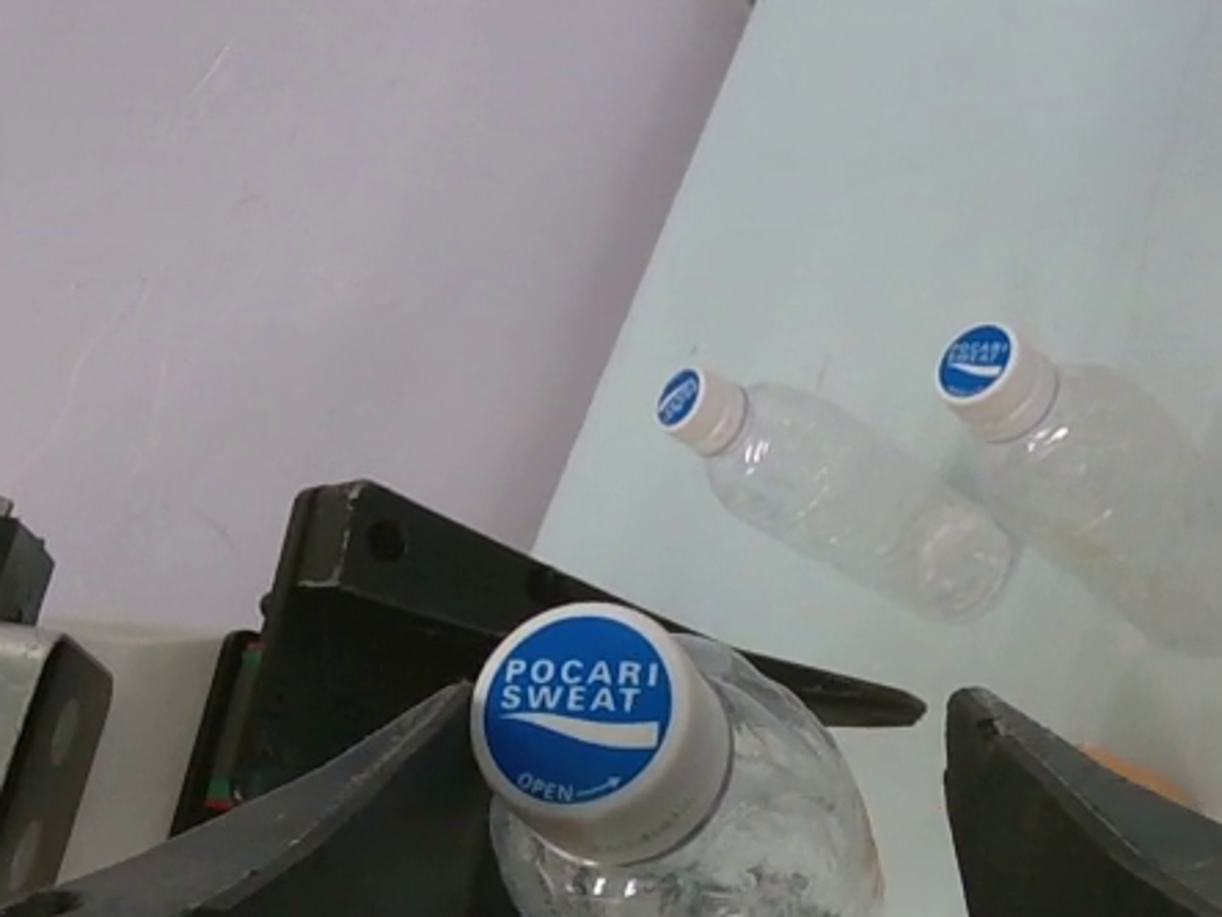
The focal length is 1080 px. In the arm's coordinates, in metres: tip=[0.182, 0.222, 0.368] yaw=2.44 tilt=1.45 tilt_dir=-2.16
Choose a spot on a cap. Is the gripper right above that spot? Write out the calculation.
Cap: at (604, 739)
Where the gripper would land: (713, 715)
Offset right in the picture: about 0.003 m
Offset up in the picture: about -0.010 m
Picture right, in the arm's axes = (cos(yaw), sin(yaw)) = (cos(2.44), sin(2.44)) = (-0.764, 0.645)
Picture up, in the arm's axes = (-sin(yaw), cos(yaw)) = (-0.645, -0.764)
Move = offset right * picture right + offset up * picture up = 0.003 * (-0.764, 0.645) + (-0.010) * (-0.645, -0.764) = (0.004, 0.010) m
Goal = tip + move = (0.182, 0.222) + (0.004, 0.010) = (0.186, 0.232) m
Distance to move = sqrt(0.004^2 + 0.010^2) = 0.011 m
Lined up (within 0.02 m)? 0.011 < 0.02, so yes
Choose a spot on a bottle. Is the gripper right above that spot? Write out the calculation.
Bottle: at (799, 469)
Where the gripper would land: (713, 715)
Offset right in the picture: about -0.131 m, ignoring height (the point only appears right of the landing spot because of the viewpoint)
Offset up in the picture: about 0.206 m
Picture right, in the arm's axes = (cos(yaw), sin(yaw)) = (cos(2.44), sin(2.44)) = (-0.764, 0.645)
Picture up, in the arm's axes = (-sin(yaw), cos(yaw)) = (-0.645, -0.764)
Move = offset right * picture right + offset up * picture up = -0.131 * (-0.764, 0.645) + 0.206 * (-0.645, -0.764) = (-0.033, -0.242) m
Goal = tip + move = (0.182, 0.222) + (-0.033, -0.242) = (0.149, -0.020) m
Distance to move = sqrt((-0.033)^2 + (-0.242)^2) = 0.244 m
Lined up (within 0.02 m)? 0.244 >= 0.02, so no
